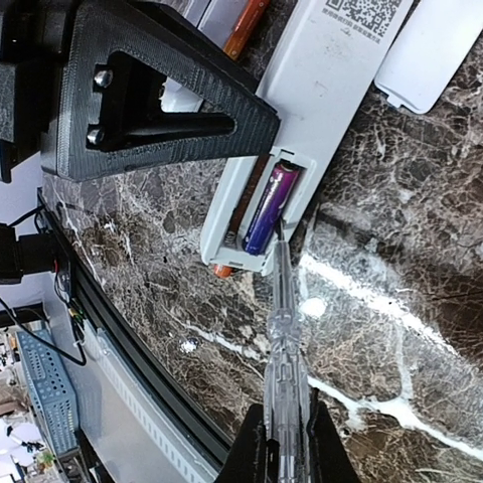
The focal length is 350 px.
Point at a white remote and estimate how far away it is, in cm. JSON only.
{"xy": [325, 70], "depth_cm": 11.2}
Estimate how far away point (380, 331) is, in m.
0.14
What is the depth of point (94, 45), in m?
0.08
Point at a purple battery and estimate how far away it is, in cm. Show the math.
Location: (272, 206)
Endpoints: (250, 253), (290, 163)
Size in pixels = sqrt((290 - 250)^2 + (253 - 163)^2) = 98 px
Physical size: about 4.2 cm
Depth = focal length * physical size / size in pixels = 350 * 4.2 / 98 = 15.0 cm
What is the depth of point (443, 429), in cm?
12.2
